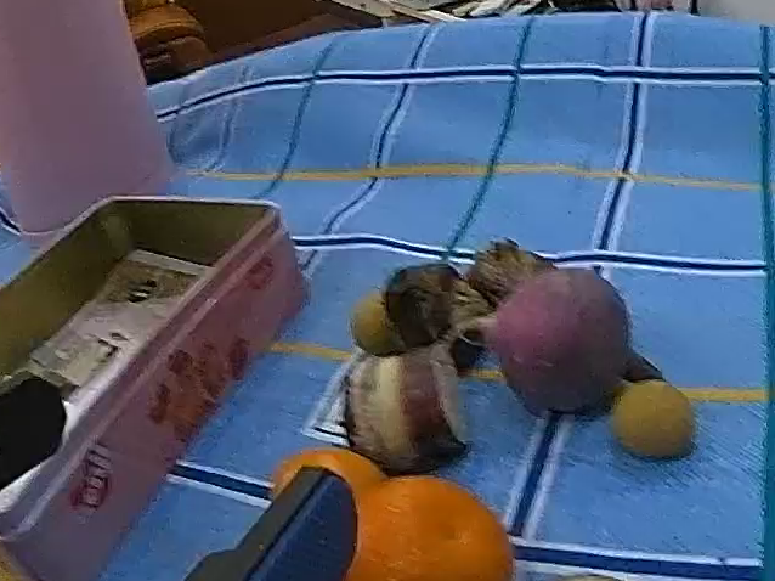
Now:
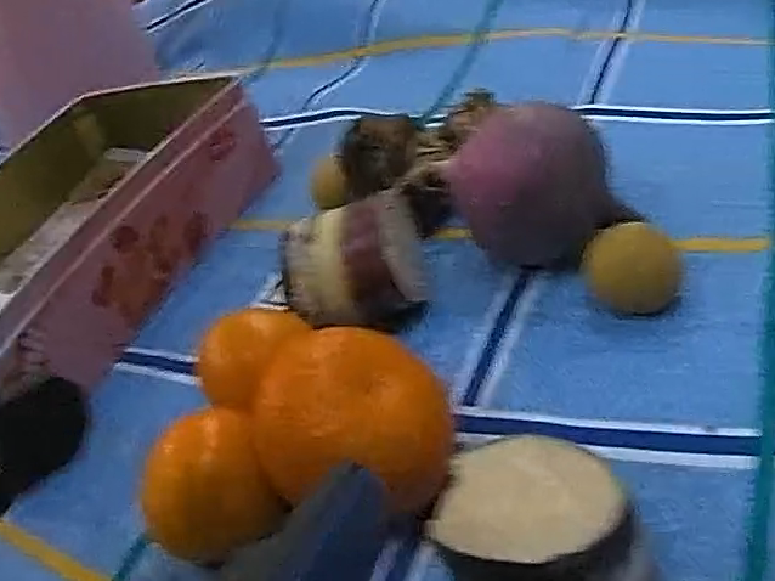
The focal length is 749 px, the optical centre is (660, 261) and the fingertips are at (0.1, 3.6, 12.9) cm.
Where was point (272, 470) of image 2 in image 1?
out of view
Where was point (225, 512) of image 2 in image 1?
out of view
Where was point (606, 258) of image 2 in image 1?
[633, 412]
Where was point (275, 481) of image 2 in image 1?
out of view
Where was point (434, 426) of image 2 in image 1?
[501, 562]
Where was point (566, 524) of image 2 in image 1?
out of view
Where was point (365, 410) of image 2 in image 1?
[447, 552]
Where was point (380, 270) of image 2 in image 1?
[437, 419]
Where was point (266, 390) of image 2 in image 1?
[362, 537]
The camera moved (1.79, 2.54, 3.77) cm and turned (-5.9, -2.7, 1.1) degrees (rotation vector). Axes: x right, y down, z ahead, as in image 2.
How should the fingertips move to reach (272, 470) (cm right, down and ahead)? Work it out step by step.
In image 1: out of view, so can't triangulate
Depth by eye ≈ 14.7 cm
Right of the camera ≈ -8.7 cm
Down from the camera ≈ 4.7 cm
From the fingertips = (right, down, depth) - fingertips = (-8.7, 4.7, 14.7) - (0.1, 3.6, 12.9) = (-8.8, 1.1, 1.8) cm
Between the fingers? no
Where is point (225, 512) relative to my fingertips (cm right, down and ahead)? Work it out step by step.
In image 1: out of view, so can't triangulate
Depth by eye ≈ 14.3 cm
Right of the camera ≈ -10.0 cm
Down from the camera ≈ 5.7 cm
From the fingertips = (right, down, depth) - fingertips = (-10.0, 5.7, 14.3) - (0.1, 3.6, 12.9) = (-10.1, 2.1, 1.4) cm
Between the fingers? no
